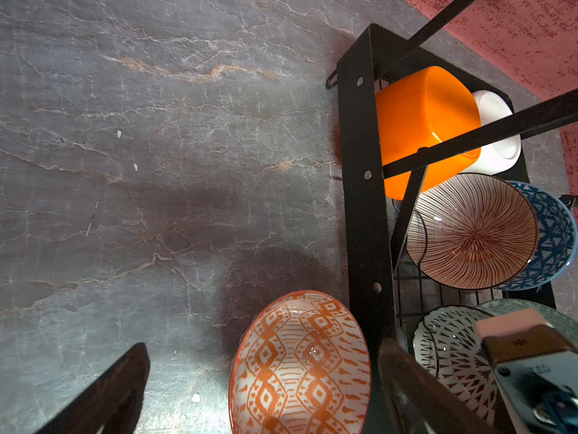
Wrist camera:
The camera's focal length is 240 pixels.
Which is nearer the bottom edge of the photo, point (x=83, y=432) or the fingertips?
Point (x=83, y=432) is nearer the bottom of the photo than the fingertips.
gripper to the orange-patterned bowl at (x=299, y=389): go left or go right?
The orange-patterned bowl at (x=299, y=389) is positioned to the gripper's right.
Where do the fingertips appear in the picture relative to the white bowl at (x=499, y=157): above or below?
The fingertips appear below the white bowl at (x=499, y=157) in the picture.
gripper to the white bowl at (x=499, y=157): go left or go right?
The white bowl at (x=499, y=157) is positioned to the gripper's right.
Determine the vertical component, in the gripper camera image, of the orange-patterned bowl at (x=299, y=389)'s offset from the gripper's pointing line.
In the wrist view, the vertical jog that puts the tool tip in line with the orange-patterned bowl at (x=299, y=389) is 13 centimeters down.
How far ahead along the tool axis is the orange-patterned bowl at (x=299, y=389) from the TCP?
Only counting the approach direction, the orange-patterned bowl at (x=299, y=389) is forward of the fingertip plane by 6 centimeters.
